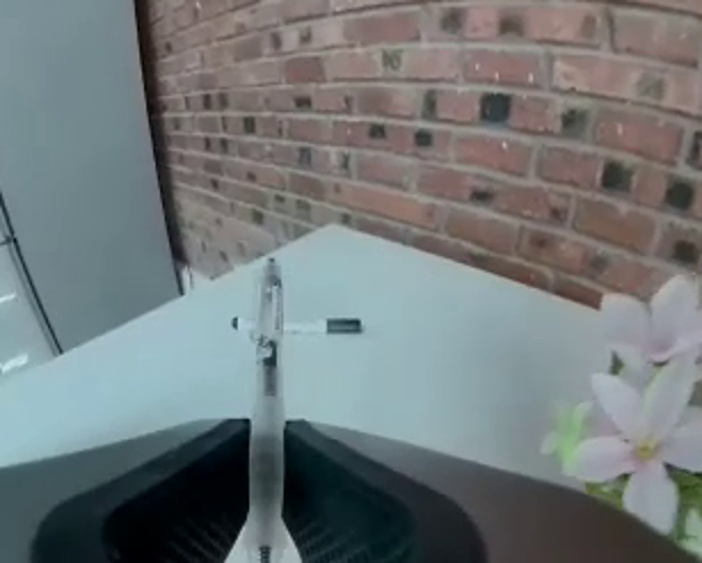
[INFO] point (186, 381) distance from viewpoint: 325 millimeters
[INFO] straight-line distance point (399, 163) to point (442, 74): 169 millimeters
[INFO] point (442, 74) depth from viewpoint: 491 millimeters
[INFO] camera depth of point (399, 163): 605 millimeters
